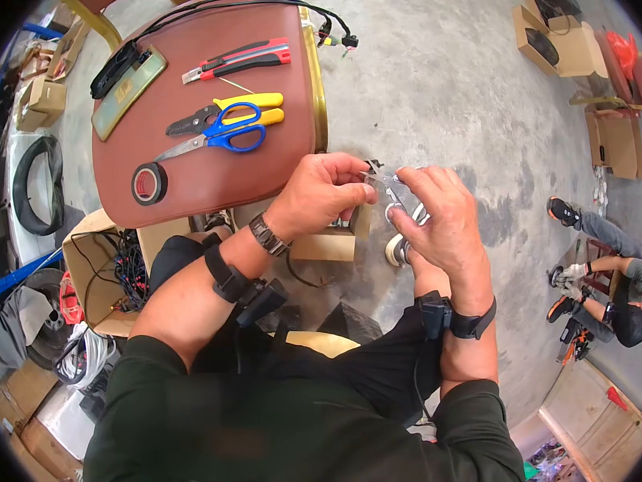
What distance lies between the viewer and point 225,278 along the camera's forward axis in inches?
9.81

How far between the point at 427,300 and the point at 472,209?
0.129 metres

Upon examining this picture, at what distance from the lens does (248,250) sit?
251 mm

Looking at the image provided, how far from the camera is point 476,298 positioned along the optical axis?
9.79 inches

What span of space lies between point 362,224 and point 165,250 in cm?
59.2

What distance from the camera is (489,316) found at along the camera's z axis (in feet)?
0.830

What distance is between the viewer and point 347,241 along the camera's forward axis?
690 millimetres

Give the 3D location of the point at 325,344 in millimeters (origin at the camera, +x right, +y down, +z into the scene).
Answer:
(10, 258, 577)

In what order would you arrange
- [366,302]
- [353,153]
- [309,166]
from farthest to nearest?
[366,302]
[353,153]
[309,166]

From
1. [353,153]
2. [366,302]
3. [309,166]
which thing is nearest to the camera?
[309,166]

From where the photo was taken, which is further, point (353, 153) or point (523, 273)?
point (523, 273)

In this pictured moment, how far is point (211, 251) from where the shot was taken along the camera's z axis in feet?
0.857

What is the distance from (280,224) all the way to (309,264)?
0.565m

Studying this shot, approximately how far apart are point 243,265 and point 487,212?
90.1cm

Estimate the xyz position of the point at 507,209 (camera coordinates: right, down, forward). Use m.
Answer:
(0.750, -0.131, 0.782)

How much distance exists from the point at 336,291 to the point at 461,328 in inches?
22.76

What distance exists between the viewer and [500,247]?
81.8 centimetres

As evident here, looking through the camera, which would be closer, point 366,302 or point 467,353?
point 467,353

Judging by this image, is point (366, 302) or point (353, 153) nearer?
point (353, 153)

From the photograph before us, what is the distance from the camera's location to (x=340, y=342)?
1.957ft

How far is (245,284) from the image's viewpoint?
0.263m

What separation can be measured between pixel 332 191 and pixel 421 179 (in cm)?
9.6

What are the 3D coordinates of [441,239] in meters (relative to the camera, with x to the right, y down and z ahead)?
(0.128, -0.002, 0.239)
